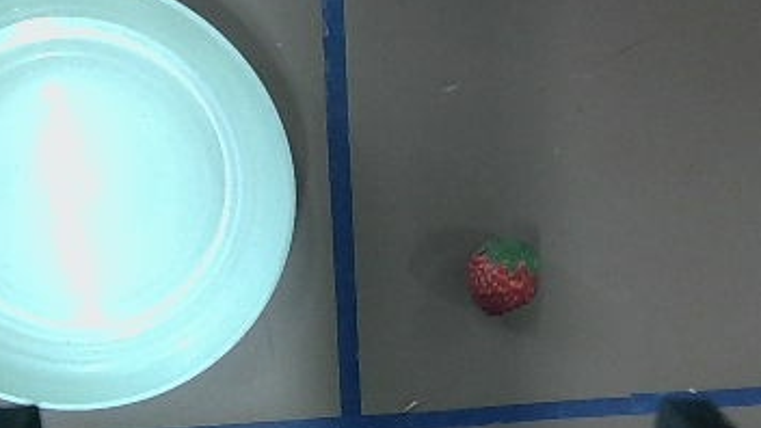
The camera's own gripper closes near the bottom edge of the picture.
Please say if the plate @ (68, 180) is on the left or right of the tool.
=> left
Lateral offset, tool tip to the small red strawberry @ (504, 266)?
=> 0.084 metres to the right
Along the gripper's forward direction, how far do the fingertips have left to the small red strawberry @ (504, 266)?
=> 0.285 metres
